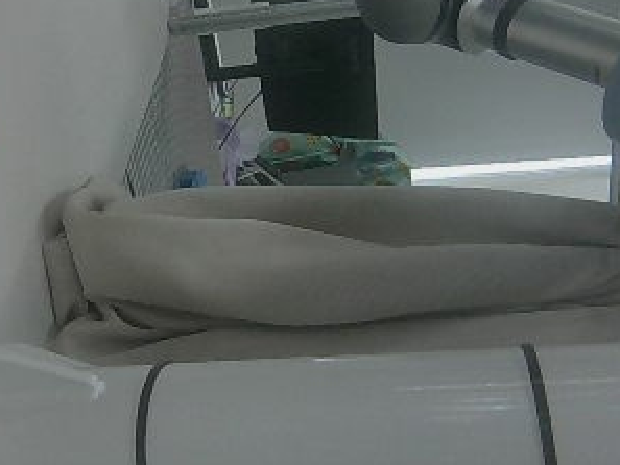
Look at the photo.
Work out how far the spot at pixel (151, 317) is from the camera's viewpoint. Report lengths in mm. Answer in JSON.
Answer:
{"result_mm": 1067}
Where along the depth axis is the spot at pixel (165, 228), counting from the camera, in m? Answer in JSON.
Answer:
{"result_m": 1.011}
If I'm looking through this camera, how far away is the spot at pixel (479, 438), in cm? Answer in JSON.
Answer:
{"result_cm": 64.0}
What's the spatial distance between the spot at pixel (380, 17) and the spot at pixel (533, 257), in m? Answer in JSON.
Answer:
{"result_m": 0.420}
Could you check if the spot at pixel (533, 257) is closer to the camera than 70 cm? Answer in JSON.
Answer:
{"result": false}
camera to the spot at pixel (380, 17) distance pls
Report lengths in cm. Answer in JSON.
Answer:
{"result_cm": 131.4}
